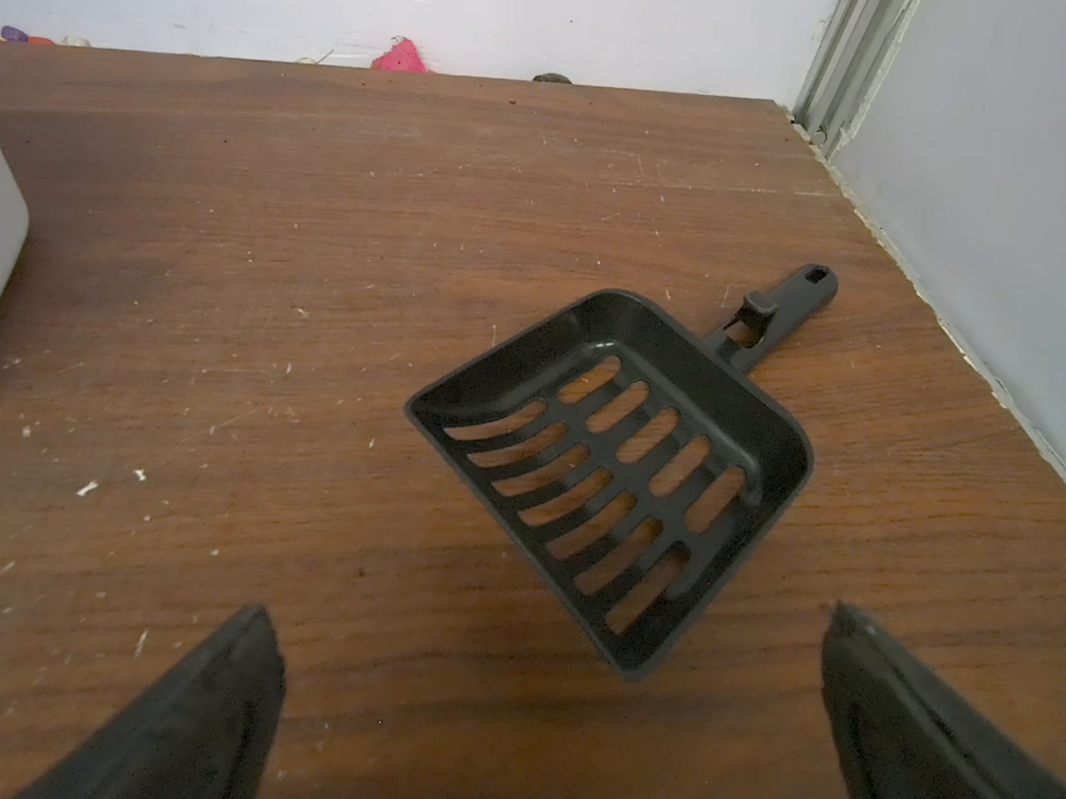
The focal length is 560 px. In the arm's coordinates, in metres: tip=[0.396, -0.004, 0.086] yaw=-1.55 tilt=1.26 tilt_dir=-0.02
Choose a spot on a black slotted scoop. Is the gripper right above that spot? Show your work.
Black slotted scoop: pixel (609, 432)
Spot straight below the gripper: (513, 747)
Gap right in the picture ≈ 0.033 m
Gap up in the picture ≈ 0.093 m
Picture right, in the arm's axes = (cos(yaw), sin(yaw)) = (cos(-1.55), sin(-1.55)) = (0.021, -1.000)
Picture up, in the arm's axes = (-sin(yaw), cos(yaw)) = (1.000, 0.021)
Move = gap right × picture right + gap up × picture up = 0.033 × (0.021, -1.000) + 0.093 × (1.000, 0.021) = (0.094, -0.031) m
Target = tip + move = (0.396, -0.004) + (0.094, -0.031) = (0.490, -0.035) m
Length of the move = √(0.094² + (-0.031)²) = 0.099 m
Lined up (within 0.02 m)? 0.099 ≥ 0.02, so no
